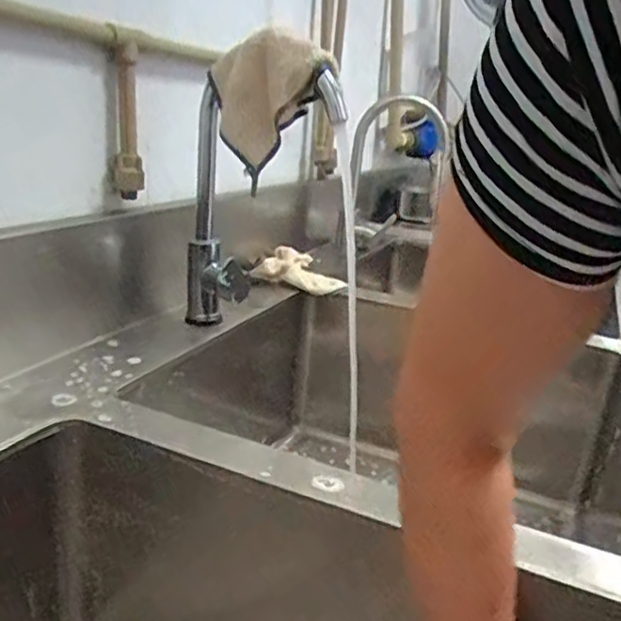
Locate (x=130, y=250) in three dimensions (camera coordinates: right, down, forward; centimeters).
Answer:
(-24.4, -8.1, 83.9)

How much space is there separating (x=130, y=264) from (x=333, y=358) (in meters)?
0.503

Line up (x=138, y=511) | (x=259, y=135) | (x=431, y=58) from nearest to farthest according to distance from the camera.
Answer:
1. (x=138, y=511)
2. (x=259, y=135)
3. (x=431, y=58)

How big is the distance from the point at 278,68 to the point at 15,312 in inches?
16.12

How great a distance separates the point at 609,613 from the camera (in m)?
0.411

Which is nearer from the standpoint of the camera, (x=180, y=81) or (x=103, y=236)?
(x=103, y=236)

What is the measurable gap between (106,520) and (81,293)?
12.06 inches

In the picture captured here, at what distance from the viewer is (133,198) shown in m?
0.802

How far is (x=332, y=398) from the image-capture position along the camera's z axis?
1.232 meters

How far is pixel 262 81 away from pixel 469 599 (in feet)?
1.925

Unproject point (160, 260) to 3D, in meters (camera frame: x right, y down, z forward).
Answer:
(-0.220, -0.074, 0.908)

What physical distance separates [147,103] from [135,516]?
19.75 inches

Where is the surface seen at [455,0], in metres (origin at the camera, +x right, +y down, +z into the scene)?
(0.506, -1.079, 2.155)

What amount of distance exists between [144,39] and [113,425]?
483 mm

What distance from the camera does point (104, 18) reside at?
729mm

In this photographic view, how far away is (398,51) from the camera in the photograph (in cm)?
168.7

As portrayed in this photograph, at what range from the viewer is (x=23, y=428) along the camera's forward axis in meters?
0.559

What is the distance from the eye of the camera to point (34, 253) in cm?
67.3

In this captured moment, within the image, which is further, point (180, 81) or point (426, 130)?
point (426, 130)

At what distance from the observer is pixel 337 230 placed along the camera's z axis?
1.440m

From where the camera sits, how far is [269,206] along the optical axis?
1.234 metres

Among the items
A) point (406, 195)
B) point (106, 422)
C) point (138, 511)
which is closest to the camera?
point (106, 422)

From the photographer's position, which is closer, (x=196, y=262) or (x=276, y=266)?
(x=196, y=262)
